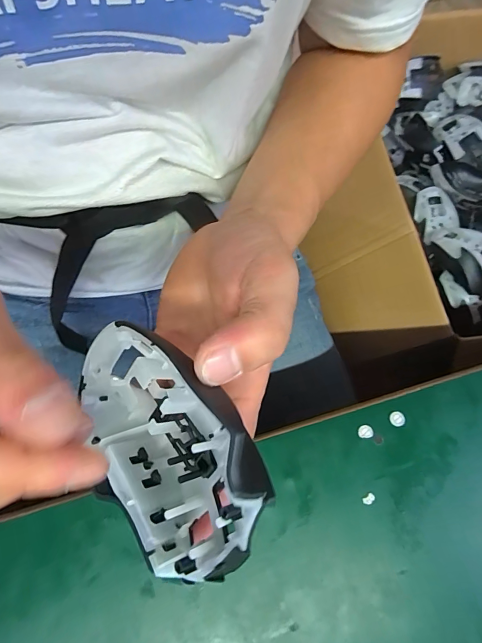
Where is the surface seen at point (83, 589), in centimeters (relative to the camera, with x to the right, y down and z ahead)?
(-9.8, 16.7, 22.8)

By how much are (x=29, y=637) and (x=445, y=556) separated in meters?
0.263

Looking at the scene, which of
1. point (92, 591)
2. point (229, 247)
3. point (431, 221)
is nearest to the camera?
point (229, 247)

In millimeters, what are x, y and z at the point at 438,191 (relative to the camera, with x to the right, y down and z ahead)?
(284, -188, 529)

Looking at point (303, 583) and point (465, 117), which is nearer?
point (303, 583)

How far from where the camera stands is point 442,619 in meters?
0.228

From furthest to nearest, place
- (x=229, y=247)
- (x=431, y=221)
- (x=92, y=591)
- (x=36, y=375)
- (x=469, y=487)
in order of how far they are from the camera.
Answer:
(x=431, y=221)
(x=469, y=487)
(x=92, y=591)
(x=229, y=247)
(x=36, y=375)

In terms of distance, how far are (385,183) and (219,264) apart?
38.6 centimetres

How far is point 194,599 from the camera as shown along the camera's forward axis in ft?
0.747

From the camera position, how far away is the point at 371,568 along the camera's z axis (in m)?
0.236

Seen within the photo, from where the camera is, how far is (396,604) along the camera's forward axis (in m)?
0.230

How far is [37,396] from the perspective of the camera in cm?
13.0

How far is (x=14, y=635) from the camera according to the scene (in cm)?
22.0

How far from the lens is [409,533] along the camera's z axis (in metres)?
0.243

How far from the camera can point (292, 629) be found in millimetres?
224

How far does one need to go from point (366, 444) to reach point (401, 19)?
0.956 feet

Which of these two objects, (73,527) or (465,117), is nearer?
(73,527)

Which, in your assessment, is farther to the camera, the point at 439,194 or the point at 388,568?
the point at 439,194

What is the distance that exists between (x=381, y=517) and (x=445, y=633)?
71 mm

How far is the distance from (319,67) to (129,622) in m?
0.406

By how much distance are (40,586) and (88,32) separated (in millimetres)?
327

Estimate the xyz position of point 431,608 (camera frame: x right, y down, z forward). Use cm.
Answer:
(11.9, 18.0, 23.0)

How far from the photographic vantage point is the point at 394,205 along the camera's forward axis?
0.473 metres
